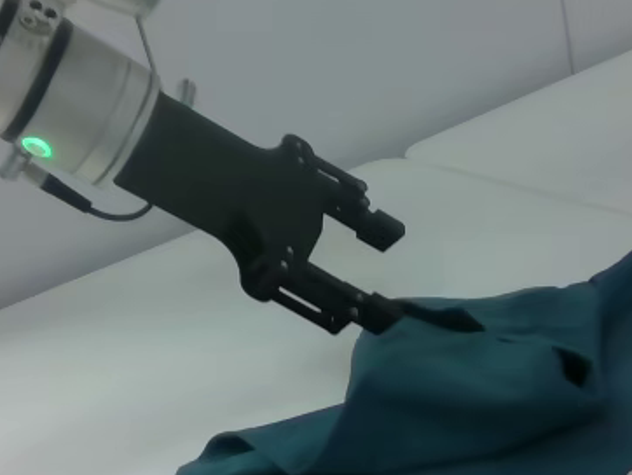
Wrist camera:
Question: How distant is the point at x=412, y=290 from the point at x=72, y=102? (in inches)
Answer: 11

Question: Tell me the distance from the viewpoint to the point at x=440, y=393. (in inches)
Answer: 18

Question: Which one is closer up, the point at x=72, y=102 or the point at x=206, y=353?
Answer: point at x=72, y=102

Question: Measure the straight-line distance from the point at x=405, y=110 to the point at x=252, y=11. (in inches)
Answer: 7

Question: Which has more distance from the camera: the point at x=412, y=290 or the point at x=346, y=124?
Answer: point at x=346, y=124

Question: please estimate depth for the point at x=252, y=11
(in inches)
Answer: 34

